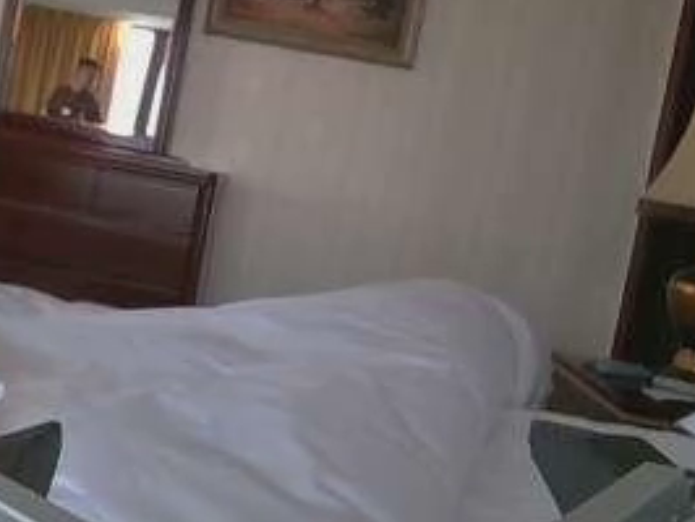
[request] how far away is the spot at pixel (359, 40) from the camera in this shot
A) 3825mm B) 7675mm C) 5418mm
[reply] A
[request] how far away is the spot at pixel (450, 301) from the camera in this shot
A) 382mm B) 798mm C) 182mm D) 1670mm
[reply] D
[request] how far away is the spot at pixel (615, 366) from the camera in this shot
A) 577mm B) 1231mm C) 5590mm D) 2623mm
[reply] D
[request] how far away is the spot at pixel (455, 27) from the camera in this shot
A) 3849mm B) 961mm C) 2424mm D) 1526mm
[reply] A
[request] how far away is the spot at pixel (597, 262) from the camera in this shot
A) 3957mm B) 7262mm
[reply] A
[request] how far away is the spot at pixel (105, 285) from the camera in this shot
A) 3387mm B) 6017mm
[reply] A
